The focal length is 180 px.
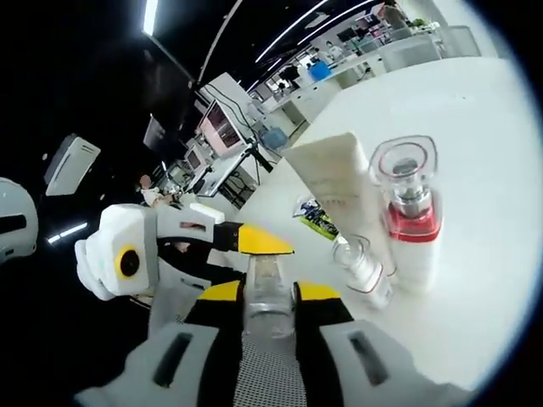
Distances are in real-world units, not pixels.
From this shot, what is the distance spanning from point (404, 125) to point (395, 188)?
399mm

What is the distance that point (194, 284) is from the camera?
145 mm

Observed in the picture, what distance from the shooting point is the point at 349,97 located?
0.725m

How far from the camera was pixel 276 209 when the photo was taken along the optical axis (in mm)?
467

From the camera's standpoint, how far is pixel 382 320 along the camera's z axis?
0.135 metres

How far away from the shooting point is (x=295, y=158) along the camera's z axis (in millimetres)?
112

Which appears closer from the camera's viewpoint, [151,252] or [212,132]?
[151,252]

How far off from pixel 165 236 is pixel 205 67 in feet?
14.992

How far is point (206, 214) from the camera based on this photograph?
14.3 centimetres

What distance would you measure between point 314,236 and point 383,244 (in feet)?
0.655

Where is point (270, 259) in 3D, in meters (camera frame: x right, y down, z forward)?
(0.000, 0.045, 0.138)

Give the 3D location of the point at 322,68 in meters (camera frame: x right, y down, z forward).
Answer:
(0.818, -2.079, 2.092)

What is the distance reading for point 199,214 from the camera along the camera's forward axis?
14.2cm

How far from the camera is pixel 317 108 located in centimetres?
257.3

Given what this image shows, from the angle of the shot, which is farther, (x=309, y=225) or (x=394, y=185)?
(x=309, y=225)

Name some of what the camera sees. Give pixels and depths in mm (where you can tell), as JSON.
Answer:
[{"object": "cream tube", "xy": [335, 182], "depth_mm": 101}, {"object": "green printed packet", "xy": [316, 216], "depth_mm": 338}, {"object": "white table", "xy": [475, 288]}, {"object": "red-collared bottle", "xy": [411, 216], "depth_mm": 75}, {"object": "small clear-capped bottle", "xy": [365, 270]}]

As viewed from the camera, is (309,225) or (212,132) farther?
(212,132)

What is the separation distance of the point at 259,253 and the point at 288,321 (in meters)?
0.070
